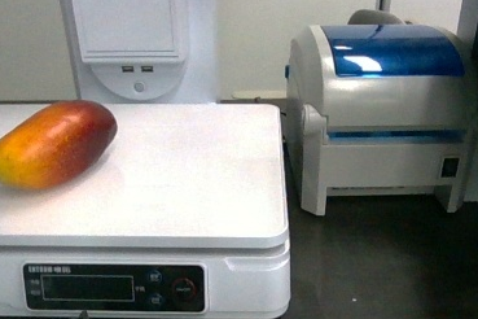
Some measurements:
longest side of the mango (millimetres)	110
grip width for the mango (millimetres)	58
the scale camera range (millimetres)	451
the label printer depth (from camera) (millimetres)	505
